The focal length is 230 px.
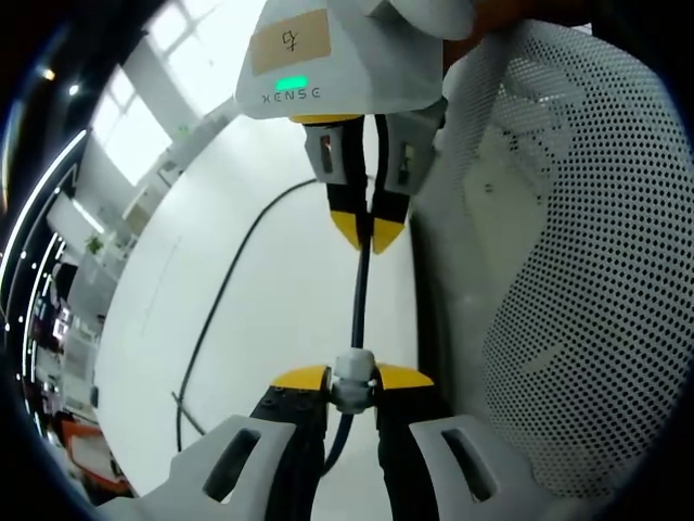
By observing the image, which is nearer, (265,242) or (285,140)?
(265,242)

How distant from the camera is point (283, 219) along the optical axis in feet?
1.15

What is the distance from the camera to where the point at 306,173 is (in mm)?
408

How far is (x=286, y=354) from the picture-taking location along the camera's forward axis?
0.732 feet

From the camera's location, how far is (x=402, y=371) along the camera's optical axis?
0.10m

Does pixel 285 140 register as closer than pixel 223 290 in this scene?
No

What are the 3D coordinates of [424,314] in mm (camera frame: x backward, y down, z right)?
(-209, 49, 71)

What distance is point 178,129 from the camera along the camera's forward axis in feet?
6.12

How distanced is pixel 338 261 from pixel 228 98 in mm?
2738

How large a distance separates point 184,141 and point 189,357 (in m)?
1.53

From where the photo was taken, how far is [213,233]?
0.42m

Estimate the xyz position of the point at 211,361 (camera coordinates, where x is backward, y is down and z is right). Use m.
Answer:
(-0.248, 0.133, -0.187)

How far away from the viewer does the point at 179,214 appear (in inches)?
23.90

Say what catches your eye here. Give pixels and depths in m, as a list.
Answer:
- small white gland (355, 368): 0.098 m

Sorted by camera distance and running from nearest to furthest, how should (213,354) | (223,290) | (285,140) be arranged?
(213,354) → (223,290) → (285,140)

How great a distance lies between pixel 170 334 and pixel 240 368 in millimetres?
207

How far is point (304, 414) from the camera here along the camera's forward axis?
6.8 centimetres

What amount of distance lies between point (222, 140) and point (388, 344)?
1.36 metres
